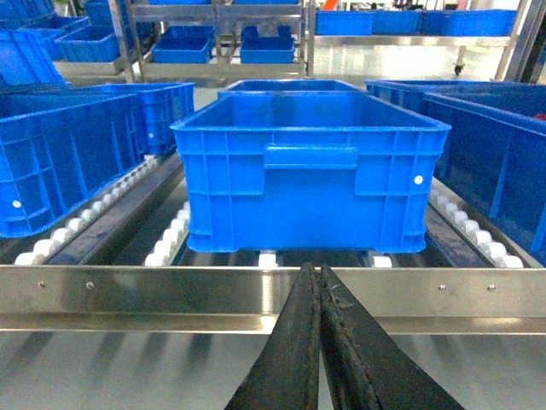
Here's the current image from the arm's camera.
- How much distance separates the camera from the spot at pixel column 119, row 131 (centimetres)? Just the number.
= 73.5
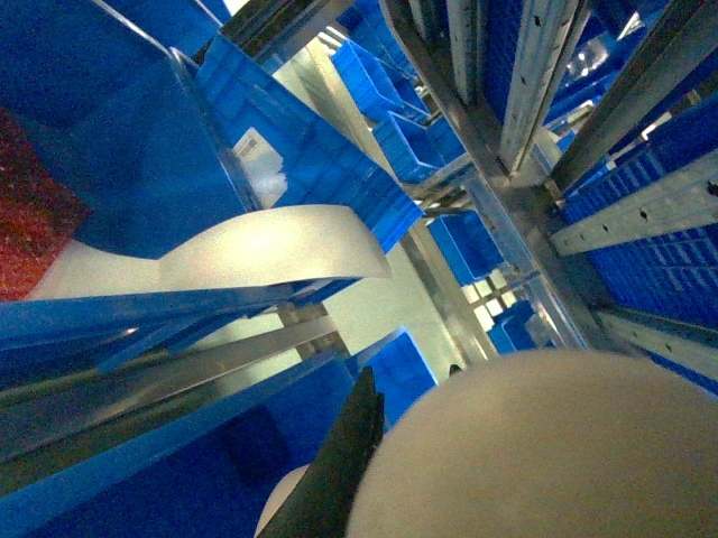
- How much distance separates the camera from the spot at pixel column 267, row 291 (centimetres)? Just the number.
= 47.5
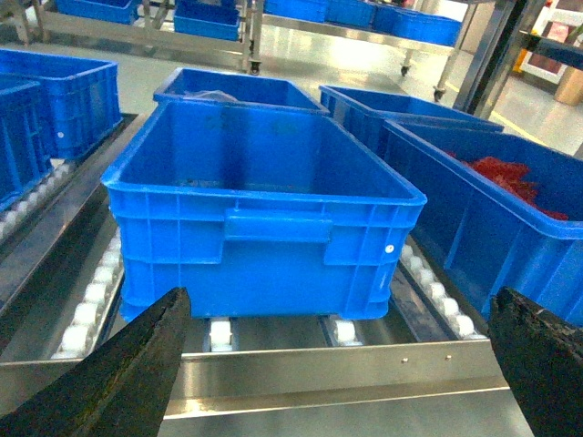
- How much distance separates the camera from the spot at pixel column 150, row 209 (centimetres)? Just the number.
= 32.1
